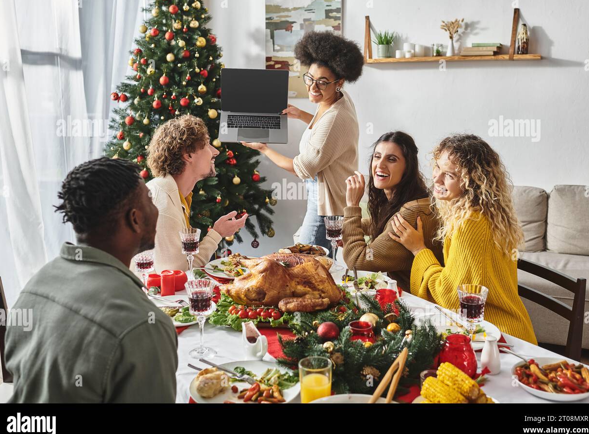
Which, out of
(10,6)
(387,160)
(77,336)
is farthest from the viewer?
(10,6)

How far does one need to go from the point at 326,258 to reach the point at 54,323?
1.36 meters

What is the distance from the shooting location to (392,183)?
2.48m

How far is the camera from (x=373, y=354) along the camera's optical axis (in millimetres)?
1264

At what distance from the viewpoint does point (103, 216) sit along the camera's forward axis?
112 centimetres

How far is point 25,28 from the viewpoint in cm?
332

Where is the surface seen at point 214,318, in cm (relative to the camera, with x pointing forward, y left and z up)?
(167, 26, -32)

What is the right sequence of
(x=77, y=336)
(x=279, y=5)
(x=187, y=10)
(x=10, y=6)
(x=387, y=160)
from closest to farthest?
(x=77, y=336)
(x=387, y=160)
(x=10, y=6)
(x=187, y=10)
(x=279, y=5)

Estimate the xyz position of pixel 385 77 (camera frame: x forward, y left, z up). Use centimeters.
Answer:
(434, -75, 115)

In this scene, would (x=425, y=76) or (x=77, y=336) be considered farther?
(x=425, y=76)

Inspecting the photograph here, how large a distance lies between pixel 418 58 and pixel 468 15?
0.47 metres

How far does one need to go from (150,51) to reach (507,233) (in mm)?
2781

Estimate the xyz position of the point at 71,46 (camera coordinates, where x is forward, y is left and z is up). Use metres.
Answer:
(3.65, 1.55, 1.18)

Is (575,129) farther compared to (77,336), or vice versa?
(575,129)

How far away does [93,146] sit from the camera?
3901mm

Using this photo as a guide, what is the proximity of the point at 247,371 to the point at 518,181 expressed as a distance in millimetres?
3368

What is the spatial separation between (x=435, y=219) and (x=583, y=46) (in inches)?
94.8

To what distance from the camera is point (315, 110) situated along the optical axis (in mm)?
4639

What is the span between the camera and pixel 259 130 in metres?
3.72

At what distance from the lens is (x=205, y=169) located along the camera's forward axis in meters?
2.53

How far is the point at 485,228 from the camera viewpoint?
1.84 meters

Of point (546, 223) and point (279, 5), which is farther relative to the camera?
point (279, 5)
